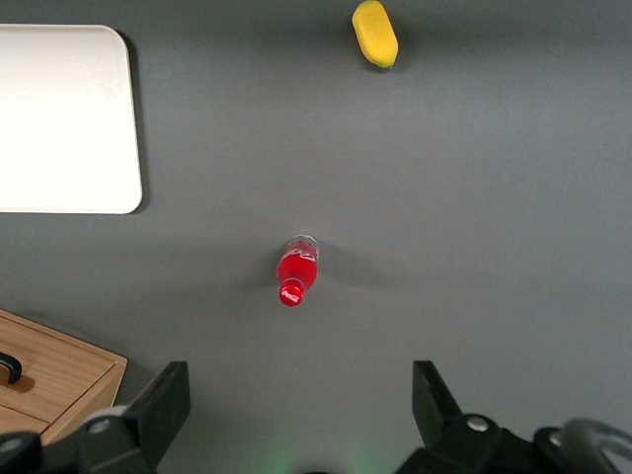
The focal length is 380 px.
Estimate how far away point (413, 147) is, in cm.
56.5
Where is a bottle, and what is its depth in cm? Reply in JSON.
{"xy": [297, 271], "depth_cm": 46.5}
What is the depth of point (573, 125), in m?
0.554
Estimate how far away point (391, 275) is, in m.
0.612
